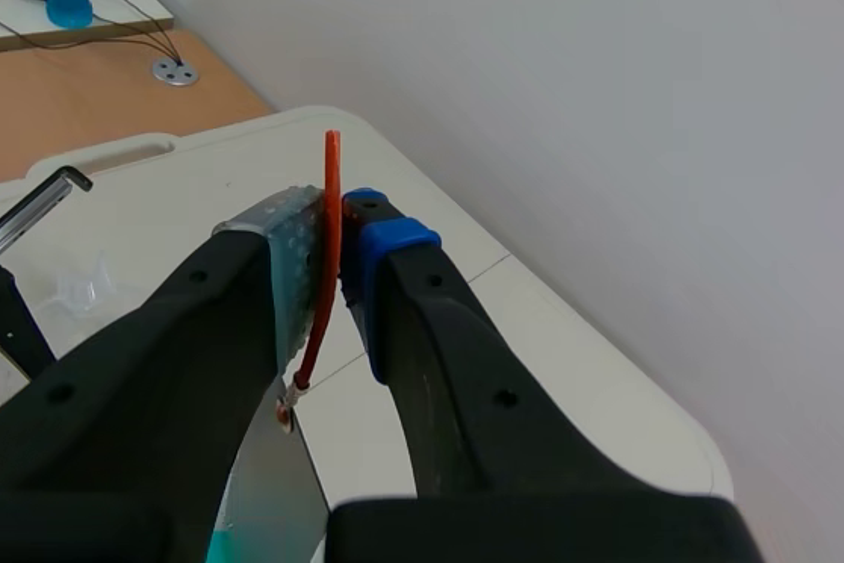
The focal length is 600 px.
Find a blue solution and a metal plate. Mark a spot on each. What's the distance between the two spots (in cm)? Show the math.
Blue solution: at (68, 3), depth ≈ 94.6 cm
Metal plate: at (173, 73), depth ≈ 97.8 cm
Difference in the image plane ≈ 19.2 cm
Depth difference = 97.8 - 94.6 = 3.2 cm
Distance = sqrt(difference in the image plane^2 + depth difference^2) = sqrt(19.2^2 + 3.2^2) = 19.5 cm
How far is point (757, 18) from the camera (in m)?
0.511
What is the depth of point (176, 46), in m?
1.039
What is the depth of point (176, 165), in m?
0.532
